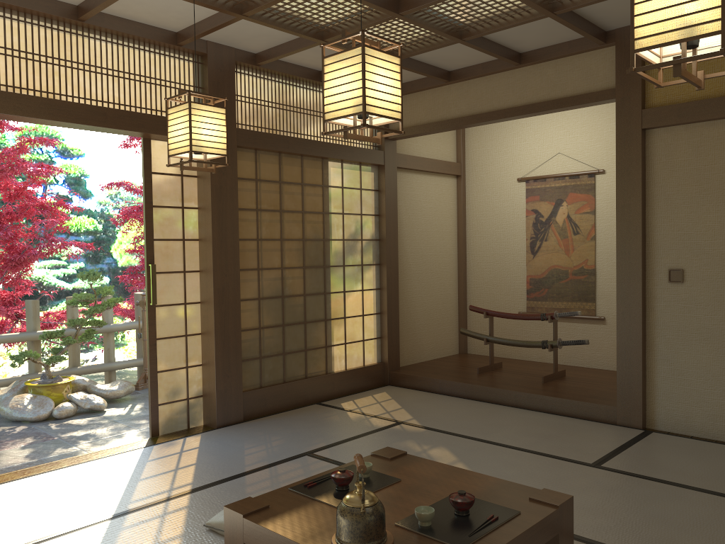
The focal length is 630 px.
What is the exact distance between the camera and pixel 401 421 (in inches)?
197

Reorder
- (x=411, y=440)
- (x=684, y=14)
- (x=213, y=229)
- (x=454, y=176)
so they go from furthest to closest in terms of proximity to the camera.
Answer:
(x=454, y=176) → (x=213, y=229) → (x=411, y=440) → (x=684, y=14)

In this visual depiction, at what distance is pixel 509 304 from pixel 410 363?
1.30 meters

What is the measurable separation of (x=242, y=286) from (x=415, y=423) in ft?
5.84

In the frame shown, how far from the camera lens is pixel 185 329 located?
491cm

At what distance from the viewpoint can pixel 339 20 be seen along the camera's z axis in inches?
175

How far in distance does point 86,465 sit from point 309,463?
1.45 meters

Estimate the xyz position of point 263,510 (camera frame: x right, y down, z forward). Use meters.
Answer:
(-0.39, 0.94, 2.48)

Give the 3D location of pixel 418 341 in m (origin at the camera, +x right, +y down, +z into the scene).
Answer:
(0.61, 0.75, 6.86)

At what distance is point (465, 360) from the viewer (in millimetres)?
6972

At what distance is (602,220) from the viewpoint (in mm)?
6267

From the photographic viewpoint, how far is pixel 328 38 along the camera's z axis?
4560mm

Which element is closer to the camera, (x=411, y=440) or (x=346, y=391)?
(x=411, y=440)

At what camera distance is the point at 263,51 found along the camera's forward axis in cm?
507

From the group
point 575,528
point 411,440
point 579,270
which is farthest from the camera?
point 579,270

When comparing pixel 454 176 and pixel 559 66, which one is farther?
pixel 454 176

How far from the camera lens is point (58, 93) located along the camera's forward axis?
410cm

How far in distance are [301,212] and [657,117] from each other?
2.96 meters

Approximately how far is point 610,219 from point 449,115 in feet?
6.34

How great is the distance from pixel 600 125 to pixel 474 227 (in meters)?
1.77

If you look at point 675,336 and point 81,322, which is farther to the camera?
point 81,322

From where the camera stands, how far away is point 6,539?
3023 mm

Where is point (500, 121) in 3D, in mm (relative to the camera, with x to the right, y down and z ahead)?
(1214, -1326, 5535)
